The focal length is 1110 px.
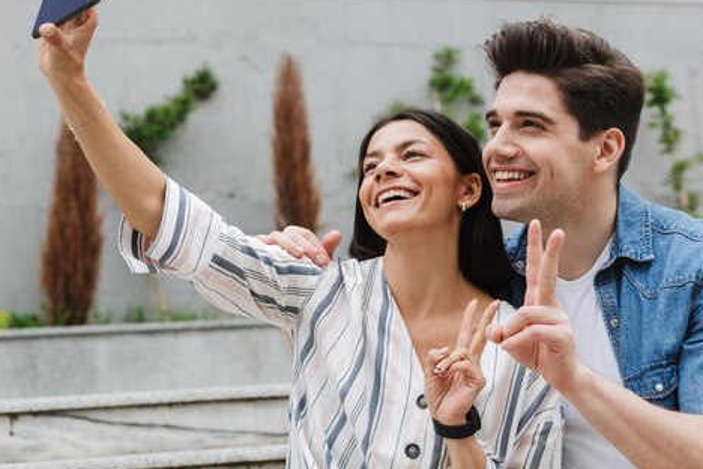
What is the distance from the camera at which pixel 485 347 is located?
1997mm

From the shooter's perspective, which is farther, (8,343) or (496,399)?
(8,343)

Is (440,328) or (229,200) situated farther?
(229,200)

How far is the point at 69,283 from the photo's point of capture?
542 centimetres

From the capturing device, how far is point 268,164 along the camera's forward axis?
20.1 feet

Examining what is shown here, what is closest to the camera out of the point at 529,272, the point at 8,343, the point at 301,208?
the point at 529,272

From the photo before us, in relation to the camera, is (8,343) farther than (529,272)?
Yes

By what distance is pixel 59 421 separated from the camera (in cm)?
334

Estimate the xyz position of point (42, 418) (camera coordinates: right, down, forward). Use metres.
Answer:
(-0.93, 0.55, 3.33)

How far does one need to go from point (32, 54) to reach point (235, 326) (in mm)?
2085

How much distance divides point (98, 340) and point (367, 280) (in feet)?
9.58

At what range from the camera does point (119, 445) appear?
339 cm

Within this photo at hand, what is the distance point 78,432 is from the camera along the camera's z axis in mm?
3342

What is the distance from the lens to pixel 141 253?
192 cm

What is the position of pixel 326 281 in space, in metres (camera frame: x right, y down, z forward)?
(-0.05, 0.09, 2.05)

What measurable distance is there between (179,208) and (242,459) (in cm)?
127

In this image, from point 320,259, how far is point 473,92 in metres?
4.51

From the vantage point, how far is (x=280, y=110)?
19.5 feet

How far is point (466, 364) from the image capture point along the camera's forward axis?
1.76 metres

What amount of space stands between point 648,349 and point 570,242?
0.26m

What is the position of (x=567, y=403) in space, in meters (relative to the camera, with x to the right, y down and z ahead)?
(0.39, 0.31, 2.00)

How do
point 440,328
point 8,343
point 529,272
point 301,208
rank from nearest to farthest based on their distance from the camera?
point 529,272
point 440,328
point 8,343
point 301,208

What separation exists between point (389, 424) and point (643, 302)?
51 cm
